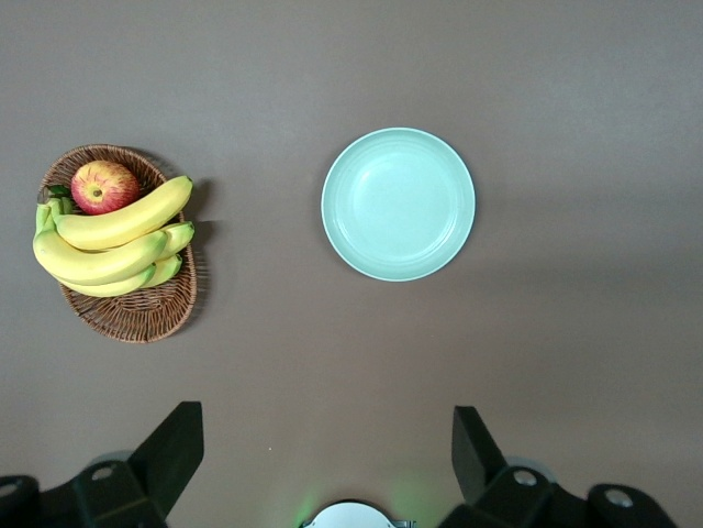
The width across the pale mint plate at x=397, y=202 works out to 20.0cm.
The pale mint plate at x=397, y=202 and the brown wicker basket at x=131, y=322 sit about 42.9cm from each other.
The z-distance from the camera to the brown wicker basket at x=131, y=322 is 63.1cm.
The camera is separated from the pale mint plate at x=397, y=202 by 57.1cm.
